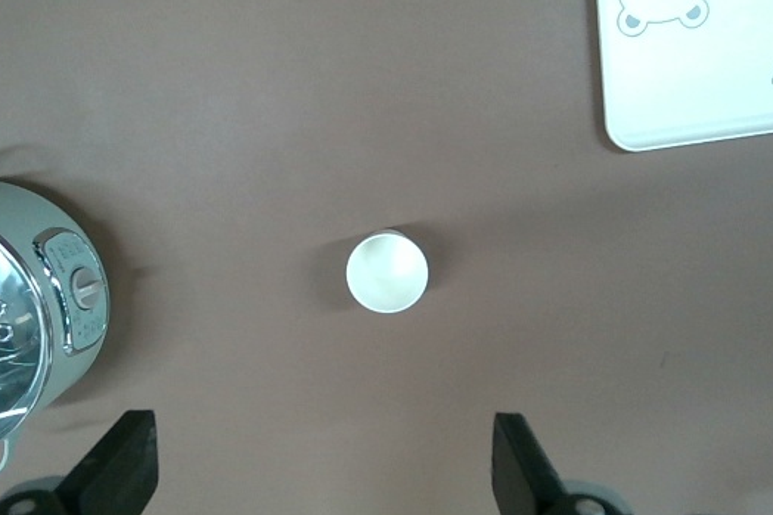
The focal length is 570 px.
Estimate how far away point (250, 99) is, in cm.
59.8
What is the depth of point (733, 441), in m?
0.661
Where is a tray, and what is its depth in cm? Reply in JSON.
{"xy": [714, 0], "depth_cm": 57.6}
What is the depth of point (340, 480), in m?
0.671
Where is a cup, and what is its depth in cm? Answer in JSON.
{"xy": [387, 269], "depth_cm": 54.5}
